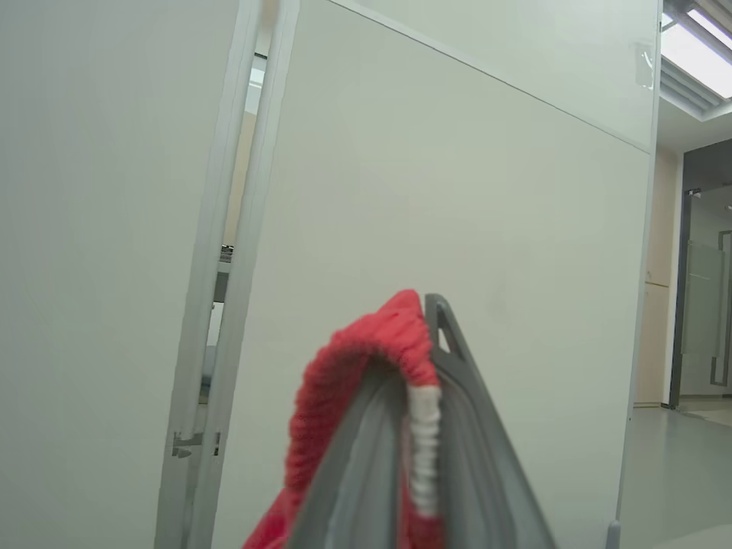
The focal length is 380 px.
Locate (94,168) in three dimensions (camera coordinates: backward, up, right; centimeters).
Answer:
(-55.0, 14.7, -37.4)

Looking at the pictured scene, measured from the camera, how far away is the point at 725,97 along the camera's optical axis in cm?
308.1

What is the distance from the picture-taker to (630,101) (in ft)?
3.109

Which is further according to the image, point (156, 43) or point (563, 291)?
point (563, 291)

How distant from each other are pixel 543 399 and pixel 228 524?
2.147 ft

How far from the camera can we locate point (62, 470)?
529mm

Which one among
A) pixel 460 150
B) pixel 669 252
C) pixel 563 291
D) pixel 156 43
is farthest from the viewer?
pixel 669 252

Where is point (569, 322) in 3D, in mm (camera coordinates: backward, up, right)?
(-843, -114, 483)

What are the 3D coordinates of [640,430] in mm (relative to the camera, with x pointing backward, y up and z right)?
(-2559, -1169, 2039)

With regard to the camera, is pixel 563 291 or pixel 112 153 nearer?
pixel 112 153

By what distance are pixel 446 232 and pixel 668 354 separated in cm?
398.2

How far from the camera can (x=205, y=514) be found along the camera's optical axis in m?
0.584

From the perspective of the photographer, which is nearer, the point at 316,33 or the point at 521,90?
the point at 316,33

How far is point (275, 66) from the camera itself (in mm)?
633

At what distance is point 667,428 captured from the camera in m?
2.629

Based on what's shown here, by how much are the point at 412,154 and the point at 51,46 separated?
55.4cm

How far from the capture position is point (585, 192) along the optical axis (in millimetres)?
873

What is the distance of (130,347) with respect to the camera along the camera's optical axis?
22.05 inches

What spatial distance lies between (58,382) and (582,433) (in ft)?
3.321

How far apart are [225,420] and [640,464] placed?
2461 mm

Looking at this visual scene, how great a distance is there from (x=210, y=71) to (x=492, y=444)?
69.2cm

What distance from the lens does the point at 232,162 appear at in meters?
0.610

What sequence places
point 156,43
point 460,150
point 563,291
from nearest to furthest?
point 156,43 → point 460,150 → point 563,291
